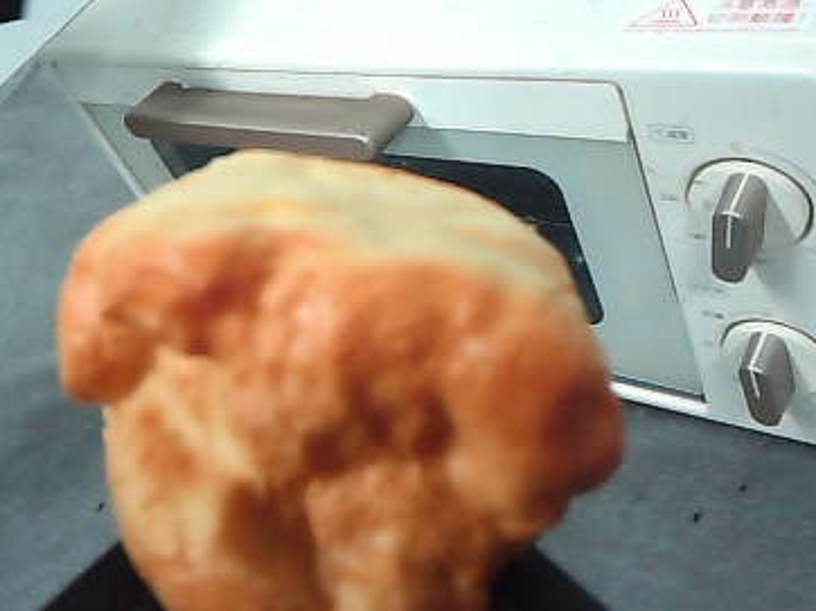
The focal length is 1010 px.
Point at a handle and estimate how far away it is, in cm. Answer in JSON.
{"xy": [350, 129], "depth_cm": 36.0}
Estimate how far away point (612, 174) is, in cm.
33.7
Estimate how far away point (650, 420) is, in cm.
44.9
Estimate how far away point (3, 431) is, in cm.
62.6
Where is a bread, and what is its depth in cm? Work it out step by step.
Location: (339, 357)
Edges: (77, 254), (526, 544)
Size in pixels = √((526 - 77)² + (544 - 254)²) = 535 px
Physical size ≈ 4.4 cm
Depth = focal length × physical size / size in pixels = 1010 × 4.4 / 535 = 8.3 cm
